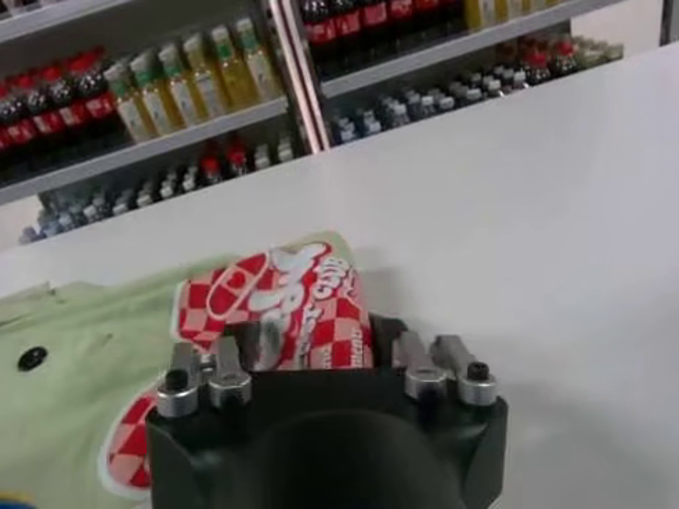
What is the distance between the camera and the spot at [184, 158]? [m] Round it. 1.5m
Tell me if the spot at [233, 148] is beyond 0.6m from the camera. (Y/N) Y
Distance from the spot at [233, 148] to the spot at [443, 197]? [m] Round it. 1.1m
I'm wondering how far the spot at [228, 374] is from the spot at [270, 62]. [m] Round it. 1.2m
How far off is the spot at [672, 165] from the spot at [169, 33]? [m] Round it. 1.5m
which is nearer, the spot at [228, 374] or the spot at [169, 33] the spot at [228, 374]
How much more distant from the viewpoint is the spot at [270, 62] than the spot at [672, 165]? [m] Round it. 0.9m
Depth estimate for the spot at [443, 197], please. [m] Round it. 0.3m
